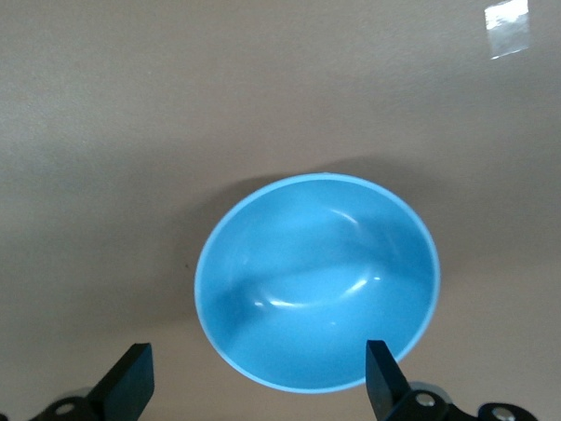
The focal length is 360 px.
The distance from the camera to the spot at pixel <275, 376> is 0.22 m.
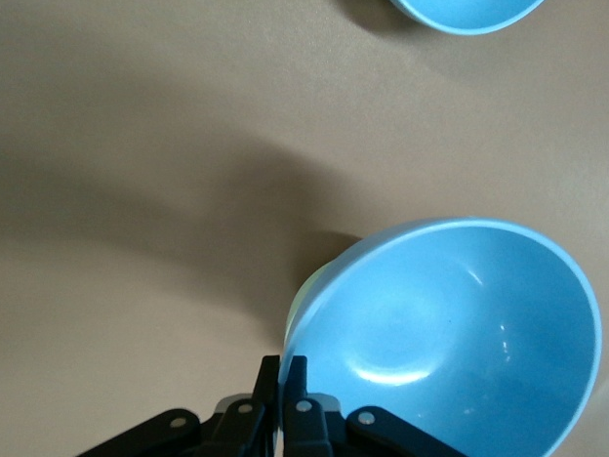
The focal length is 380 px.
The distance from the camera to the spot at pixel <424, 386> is 0.19 m.
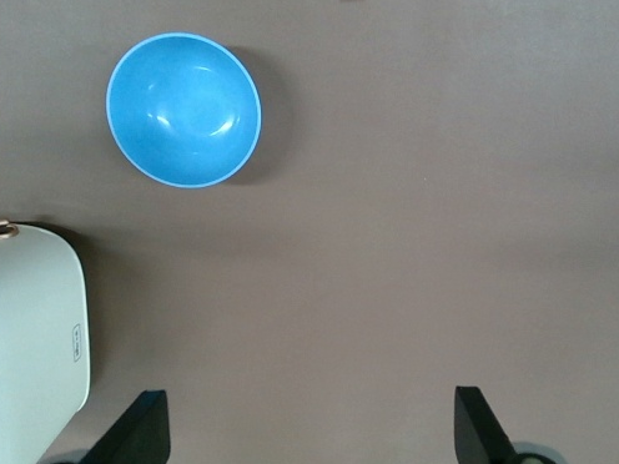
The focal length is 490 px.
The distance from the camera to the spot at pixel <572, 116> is 0.47 m.
